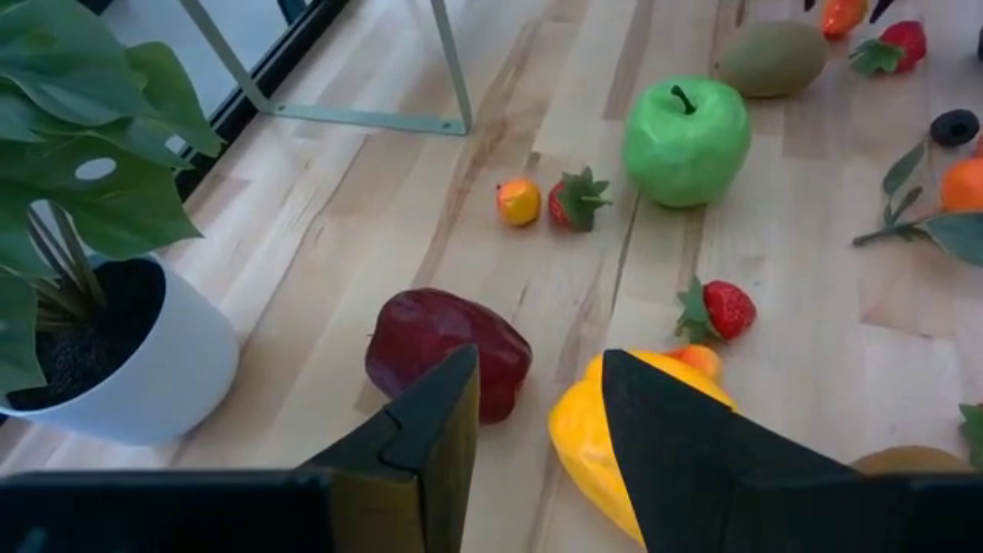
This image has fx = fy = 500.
To crop this photo so the white potted plant stays in but the yellow pepper at <585, 412> is cut off, which side should I trim from, right or left?
A: left
B: right

B

If a robot told to pick up whichever of the white potted plant or the maroon fruit at <432, 321> is on the right grabbed the wrong one, which did it grab?
A: the maroon fruit
B: the white potted plant

B

Which side of the green apple, left or right from the camera's view, is farther from the maroon fruit at <432, 321> for a hand to reach in?
A: right
B: left

A

Cutting away the image from the top down, is the green apple gone before the white potted plant?
A: yes
B: no

A

